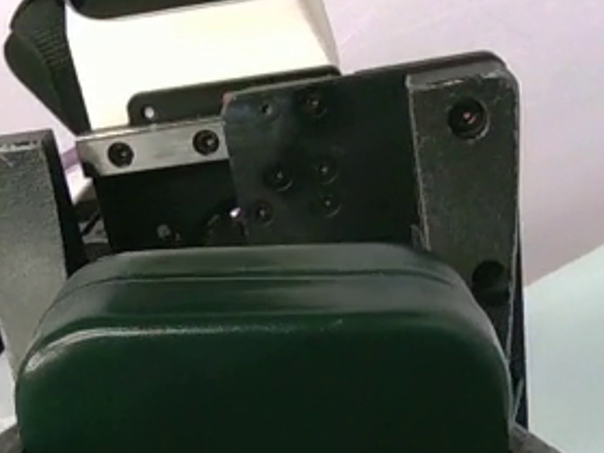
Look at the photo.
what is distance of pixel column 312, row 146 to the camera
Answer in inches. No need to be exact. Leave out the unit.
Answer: 8
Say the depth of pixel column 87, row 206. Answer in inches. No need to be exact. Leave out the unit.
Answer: 9
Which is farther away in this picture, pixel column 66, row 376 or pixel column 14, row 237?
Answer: pixel column 14, row 237
